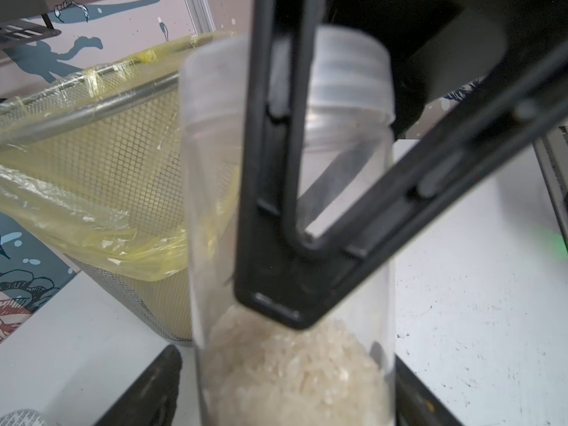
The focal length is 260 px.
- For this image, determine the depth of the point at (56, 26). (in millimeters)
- Around 437 millimeters.
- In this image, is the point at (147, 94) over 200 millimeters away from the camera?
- No.
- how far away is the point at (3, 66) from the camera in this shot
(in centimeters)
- 39.2 centimeters, roughly.
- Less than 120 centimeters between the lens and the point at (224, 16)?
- Yes.
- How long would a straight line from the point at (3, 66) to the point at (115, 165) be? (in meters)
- The distance is about 0.458 meters.
